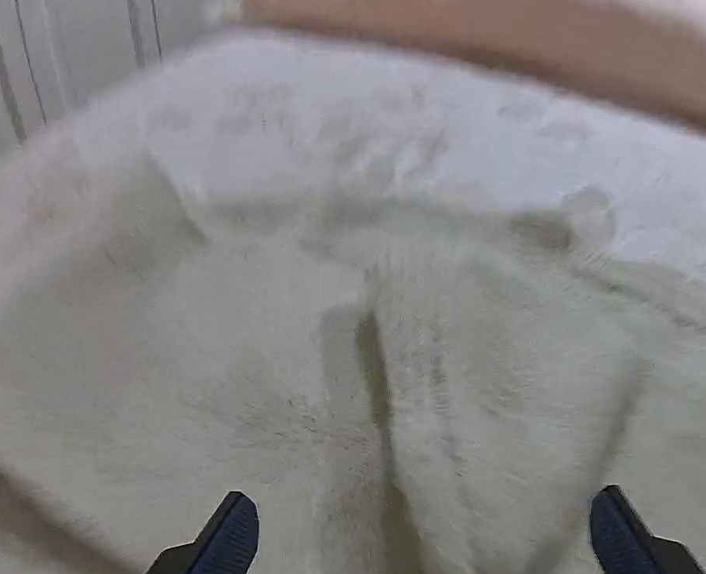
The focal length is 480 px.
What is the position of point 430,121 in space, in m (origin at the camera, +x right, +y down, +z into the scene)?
(0.055, -0.127, 0.351)

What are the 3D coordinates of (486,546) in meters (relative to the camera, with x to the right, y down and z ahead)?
(0.038, 0.075, 0.123)

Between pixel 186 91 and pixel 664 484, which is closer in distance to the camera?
pixel 664 484

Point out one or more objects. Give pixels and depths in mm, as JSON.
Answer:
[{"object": "sweater", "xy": [283, 408], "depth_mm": 168}]

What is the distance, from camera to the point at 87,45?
0.93m

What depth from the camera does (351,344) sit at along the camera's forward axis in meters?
0.19

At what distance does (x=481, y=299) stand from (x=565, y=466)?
8.7 cm

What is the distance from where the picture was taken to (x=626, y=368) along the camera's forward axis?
17.9 centimetres

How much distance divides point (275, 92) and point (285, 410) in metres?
0.32

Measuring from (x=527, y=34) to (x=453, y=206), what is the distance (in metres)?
0.35

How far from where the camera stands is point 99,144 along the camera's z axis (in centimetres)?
35.3

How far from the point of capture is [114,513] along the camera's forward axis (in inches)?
5.27

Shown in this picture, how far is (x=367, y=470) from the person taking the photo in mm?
146

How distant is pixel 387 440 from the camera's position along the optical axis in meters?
0.15

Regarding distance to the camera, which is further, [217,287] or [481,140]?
[481,140]

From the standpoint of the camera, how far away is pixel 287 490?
0.461 feet

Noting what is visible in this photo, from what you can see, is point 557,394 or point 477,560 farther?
point 557,394

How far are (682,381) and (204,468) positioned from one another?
0.641 feet
